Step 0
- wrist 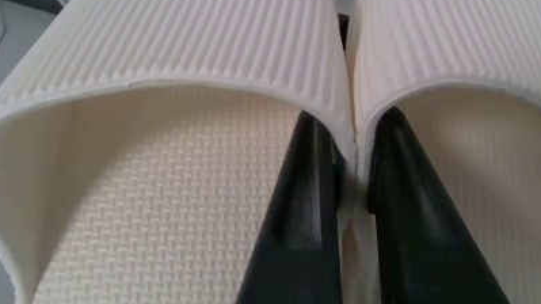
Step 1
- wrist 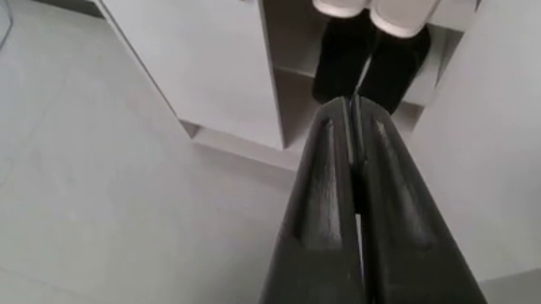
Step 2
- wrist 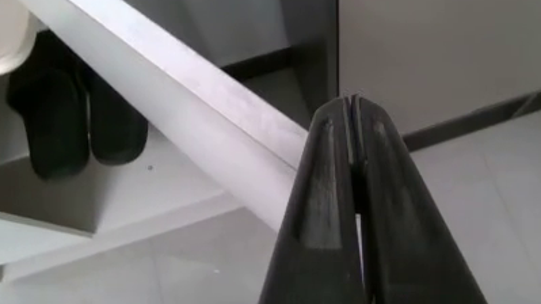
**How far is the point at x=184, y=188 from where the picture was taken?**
89.1 cm

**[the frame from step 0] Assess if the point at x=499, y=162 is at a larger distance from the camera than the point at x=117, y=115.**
no

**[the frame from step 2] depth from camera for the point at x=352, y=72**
53.6 cm

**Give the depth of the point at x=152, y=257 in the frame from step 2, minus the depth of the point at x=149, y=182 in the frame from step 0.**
88.5 cm

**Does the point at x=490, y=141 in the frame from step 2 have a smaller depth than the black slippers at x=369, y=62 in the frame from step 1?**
no

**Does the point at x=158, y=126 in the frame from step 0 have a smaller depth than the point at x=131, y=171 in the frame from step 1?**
yes

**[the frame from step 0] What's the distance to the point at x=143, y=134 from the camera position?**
15.2 cm

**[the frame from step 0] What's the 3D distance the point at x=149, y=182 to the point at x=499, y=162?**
10.9 cm

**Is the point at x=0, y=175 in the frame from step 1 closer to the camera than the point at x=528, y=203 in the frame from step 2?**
no

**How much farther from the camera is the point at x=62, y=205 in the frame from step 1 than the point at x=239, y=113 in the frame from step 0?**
111.3 cm

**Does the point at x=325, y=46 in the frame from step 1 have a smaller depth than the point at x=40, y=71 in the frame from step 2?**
no

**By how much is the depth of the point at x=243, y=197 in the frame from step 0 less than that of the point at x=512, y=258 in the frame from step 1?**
41.9 cm

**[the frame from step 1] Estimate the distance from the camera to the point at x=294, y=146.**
106.4 cm

